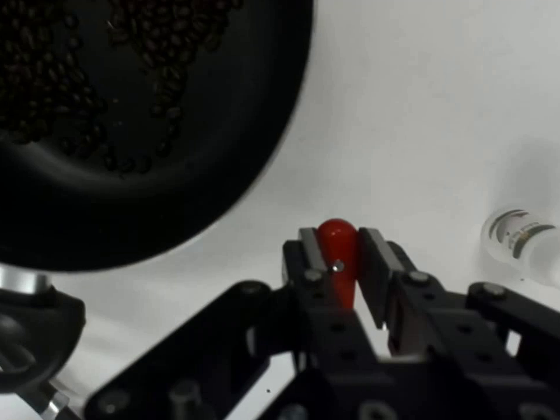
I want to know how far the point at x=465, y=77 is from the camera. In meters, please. 0.298 m
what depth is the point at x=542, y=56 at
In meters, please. 0.294 m
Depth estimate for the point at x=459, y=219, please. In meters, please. 0.327 m
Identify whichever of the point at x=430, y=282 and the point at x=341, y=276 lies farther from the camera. The point at x=341, y=276
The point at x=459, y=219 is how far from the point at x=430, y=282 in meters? 0.218 m
